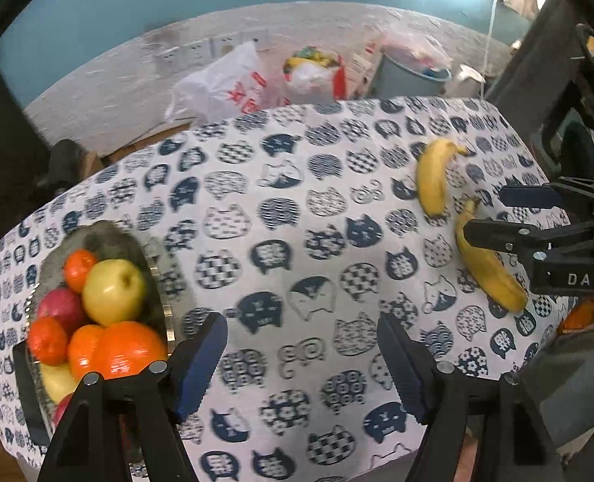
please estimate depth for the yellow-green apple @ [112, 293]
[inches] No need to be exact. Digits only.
6

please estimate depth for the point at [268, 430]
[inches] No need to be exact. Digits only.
6

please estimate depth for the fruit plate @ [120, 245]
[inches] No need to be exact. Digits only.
8

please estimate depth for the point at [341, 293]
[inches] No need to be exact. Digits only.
9

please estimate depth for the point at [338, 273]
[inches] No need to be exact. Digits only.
9

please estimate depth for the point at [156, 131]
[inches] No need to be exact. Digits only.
29

